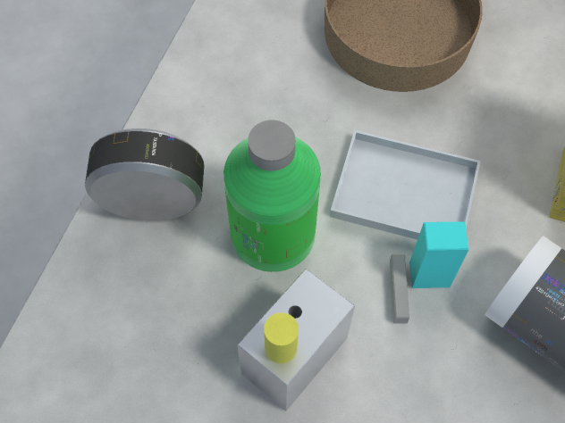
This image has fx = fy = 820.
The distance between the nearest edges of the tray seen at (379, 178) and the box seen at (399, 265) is 0.8 inches.
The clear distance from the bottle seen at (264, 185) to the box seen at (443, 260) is 2.9 inches.
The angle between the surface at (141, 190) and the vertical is 0 degrees.
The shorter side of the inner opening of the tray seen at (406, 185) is 2.8 inches.
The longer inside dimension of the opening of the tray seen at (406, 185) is 3.9 inches.
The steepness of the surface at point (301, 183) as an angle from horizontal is 54 degrees.
